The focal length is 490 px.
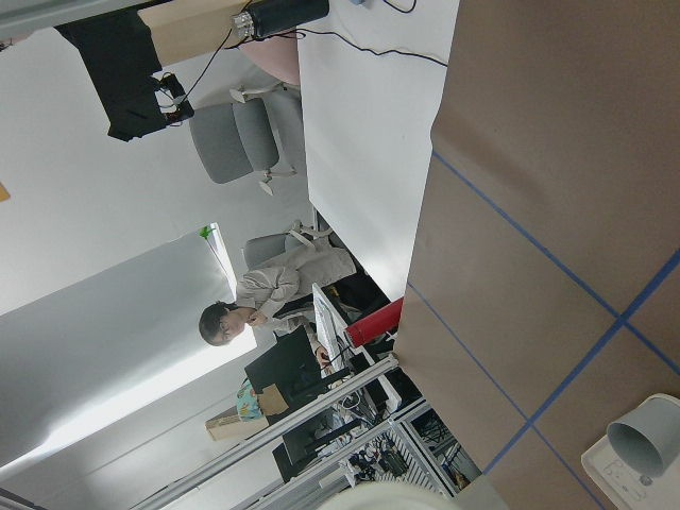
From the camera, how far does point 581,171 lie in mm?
608

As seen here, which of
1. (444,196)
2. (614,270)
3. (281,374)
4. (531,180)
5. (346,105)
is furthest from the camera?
(281,374)

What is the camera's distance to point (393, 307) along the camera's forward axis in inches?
55.62

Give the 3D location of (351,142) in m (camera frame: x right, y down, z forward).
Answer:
(0.027, -0.306, 1.362)

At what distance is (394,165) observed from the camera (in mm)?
1211

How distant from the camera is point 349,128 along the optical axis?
4.387 ft

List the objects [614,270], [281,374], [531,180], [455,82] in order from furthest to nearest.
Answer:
[281,374] → [455,82] → [531,180] → [614,270]

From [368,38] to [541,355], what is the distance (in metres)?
0.745

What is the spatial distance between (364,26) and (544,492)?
107.4cm

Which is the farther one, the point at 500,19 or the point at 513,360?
the point at 513,360

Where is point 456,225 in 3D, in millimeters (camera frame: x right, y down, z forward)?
(210, -50, 898)

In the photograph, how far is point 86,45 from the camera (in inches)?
39.62

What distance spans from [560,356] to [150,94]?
1039 millimetres

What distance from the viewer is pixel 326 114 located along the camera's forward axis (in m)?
1.420

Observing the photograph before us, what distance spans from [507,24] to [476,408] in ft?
2.815

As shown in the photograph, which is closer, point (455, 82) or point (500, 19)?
point (500, 19)

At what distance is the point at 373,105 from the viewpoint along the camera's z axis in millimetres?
1178

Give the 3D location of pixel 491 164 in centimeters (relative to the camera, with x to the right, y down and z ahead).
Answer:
(22.7, -13.5, 74.4)

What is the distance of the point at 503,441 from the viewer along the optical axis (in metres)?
1.110

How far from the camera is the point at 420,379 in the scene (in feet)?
4.563

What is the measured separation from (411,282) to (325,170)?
0.599 m

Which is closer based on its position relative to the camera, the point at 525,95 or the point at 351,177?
the point at 525,95

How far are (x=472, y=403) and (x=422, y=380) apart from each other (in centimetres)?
23.3
